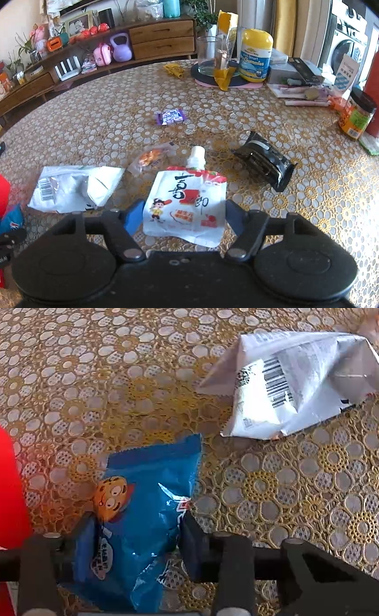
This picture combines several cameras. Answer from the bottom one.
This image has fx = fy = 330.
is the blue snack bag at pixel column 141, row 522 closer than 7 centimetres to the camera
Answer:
nope
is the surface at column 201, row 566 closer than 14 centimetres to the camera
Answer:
yep
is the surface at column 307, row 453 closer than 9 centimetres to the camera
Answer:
nope
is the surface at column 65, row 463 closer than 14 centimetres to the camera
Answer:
nope
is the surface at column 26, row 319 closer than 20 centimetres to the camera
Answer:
nope
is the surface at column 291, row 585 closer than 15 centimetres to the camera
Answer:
yep
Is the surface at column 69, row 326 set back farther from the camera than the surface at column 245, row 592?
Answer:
yep
